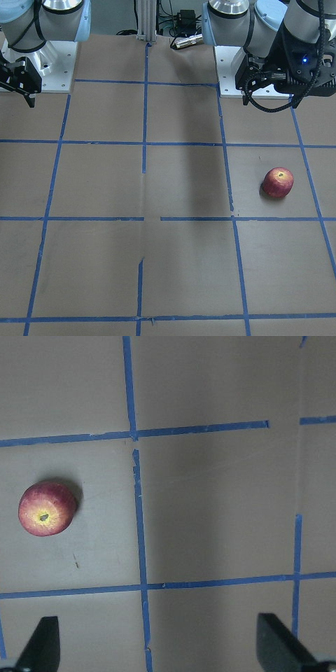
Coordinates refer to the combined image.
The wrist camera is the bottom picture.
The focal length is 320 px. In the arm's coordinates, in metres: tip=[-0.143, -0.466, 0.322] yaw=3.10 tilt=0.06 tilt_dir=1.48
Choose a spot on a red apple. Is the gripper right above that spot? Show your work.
Red apple: at (47, 509)
Spot straight below the gripper: (141, 506)
Error right in the picture ~ -0.123 m
Error up in the picture ~ 0.009 m
Picture right, in the arm's axes = (cos(yaw), sin(yaw)) = (cos(3.10), sin(3.10)) = (-0.999, 0.042)
Picture up, in the arm's axes = (-sin(yaw), cos(yaw)) = (-0.042, -0.999)
Move = error right * picture right + error up * picture up = -0.123 * (-0.999, 0.042) + 0.009 * (-0.042, -0.999) = (0.122, -0.014) m
New position = tip + move = (-0.143, -0.466) + (0.122, -0.014) = (-0.021, -0.480) m
Length of the move = sqrt(0.122**2 + (-0.014)**2) = 0.123 m
Lined up (within 0.02 m)? 0.123 >= 0.02, so no
